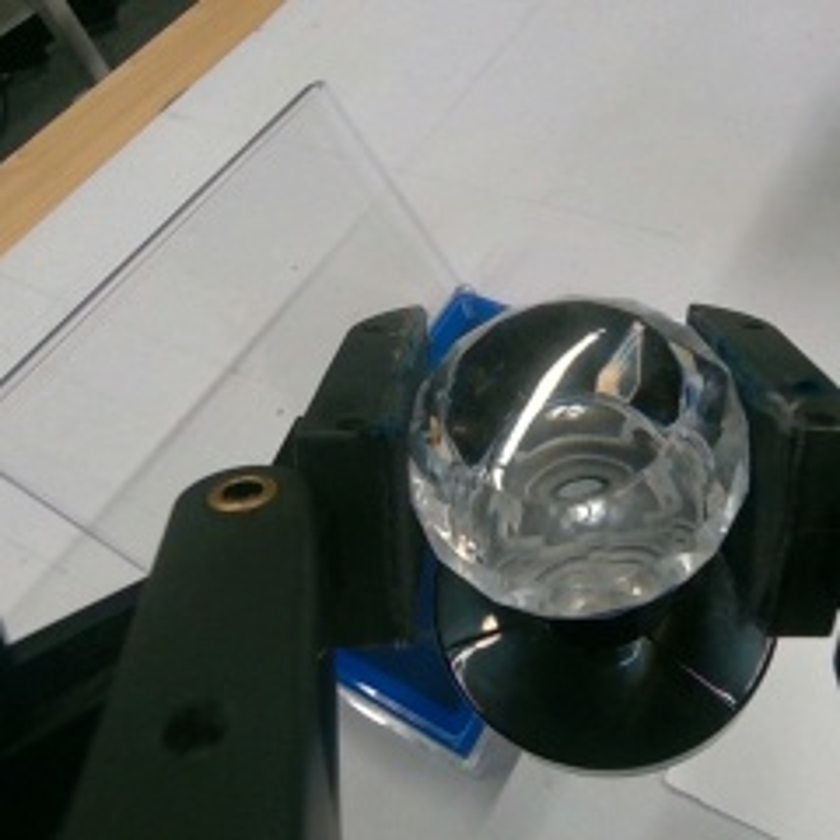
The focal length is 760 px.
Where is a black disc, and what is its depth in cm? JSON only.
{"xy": [607, 691], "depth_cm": 9.7}
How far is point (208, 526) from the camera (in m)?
0.072
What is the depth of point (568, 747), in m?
0.096
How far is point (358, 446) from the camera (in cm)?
7.9
